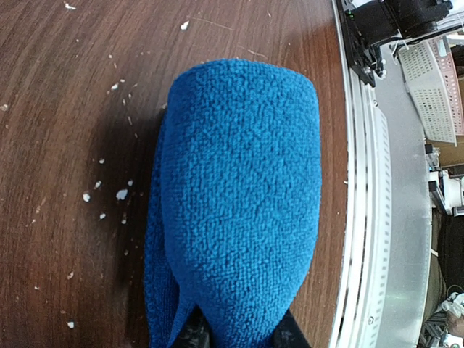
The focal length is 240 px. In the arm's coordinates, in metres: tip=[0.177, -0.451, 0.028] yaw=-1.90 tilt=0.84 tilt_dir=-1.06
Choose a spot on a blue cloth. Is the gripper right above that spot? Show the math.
Blue cloth: pixel (237, 179)
Where the gripper would land: (240, 307)
Error right in the picture ≈ -0.023 m
Error up in the picture ≈ 0.048 m
Picture right, in the arm's axes = (cos(yaw), sin(yaw)) = (cos(-1.90), sin(-1.90)) = (-0.323, -0.946)
Picture up, in the arm's axes = (-sin(yaw), cos(yaw)) = (0.946, -0.323)
Move = error right × picture right + error up × picture up = -0.023 × (-0.323, -0.946) + 0.048 × (0.946, -0.323) = (0.053, 0.006) m
Goal = tip + move = (0.177, -0.451) + (0.053, 0.006) = (0.230, -0.445) m
Length of the move = √(0.053² + 0.006²) = 0.053 m
Lined up (within 0.02 m)? 0.053 ≥ 0.02, so no
